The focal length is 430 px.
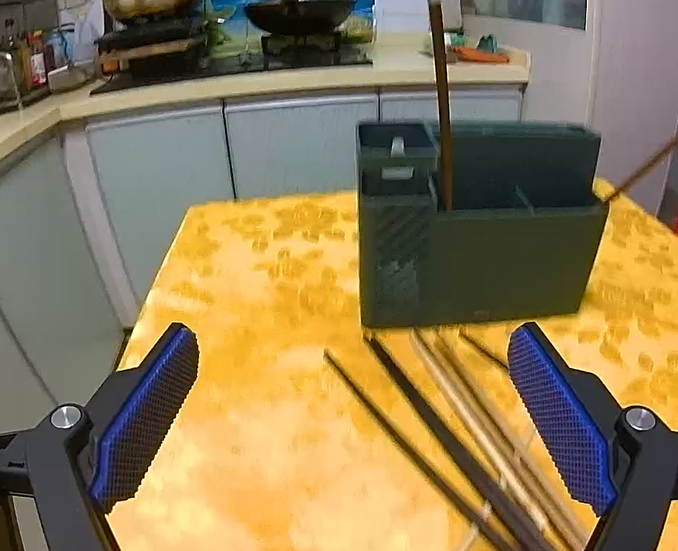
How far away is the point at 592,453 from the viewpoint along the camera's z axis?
6.6 centimetres

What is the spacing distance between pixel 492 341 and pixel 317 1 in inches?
37.22

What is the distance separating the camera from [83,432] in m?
0.070

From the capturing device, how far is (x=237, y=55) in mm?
1123

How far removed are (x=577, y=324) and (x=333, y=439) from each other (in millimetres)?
243

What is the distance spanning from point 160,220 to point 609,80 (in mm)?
1116

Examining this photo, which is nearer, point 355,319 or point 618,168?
point 355,319

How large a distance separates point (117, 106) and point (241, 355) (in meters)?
0.819

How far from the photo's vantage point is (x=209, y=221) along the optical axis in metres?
0.551

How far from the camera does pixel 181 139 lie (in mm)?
941

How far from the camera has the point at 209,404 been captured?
1.024ft

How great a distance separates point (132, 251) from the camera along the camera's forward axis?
1.103m

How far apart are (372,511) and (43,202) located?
966mm

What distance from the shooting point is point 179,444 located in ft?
0.923

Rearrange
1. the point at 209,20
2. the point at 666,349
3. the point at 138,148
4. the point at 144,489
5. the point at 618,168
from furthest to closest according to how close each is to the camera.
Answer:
the point at 209,20 > the point at 138,148 > the point at 618,168 > the point at 666,349 > the point at 144,489

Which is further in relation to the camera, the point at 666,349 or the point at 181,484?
the point at 666,349

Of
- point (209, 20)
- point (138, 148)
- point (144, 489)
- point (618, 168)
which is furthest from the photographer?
point (209, 20)

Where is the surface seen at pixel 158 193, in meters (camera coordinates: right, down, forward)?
(-0.457, -0.195, 1.013)

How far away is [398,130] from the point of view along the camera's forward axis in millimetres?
343

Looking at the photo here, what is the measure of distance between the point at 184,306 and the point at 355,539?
275 mm

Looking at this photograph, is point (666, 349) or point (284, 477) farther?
point (666, 349)

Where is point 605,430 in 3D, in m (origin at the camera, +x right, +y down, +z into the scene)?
(0.051, 0.032, 0.069)

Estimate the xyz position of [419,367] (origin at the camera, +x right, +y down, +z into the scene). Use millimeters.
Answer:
(64, 75, 338)
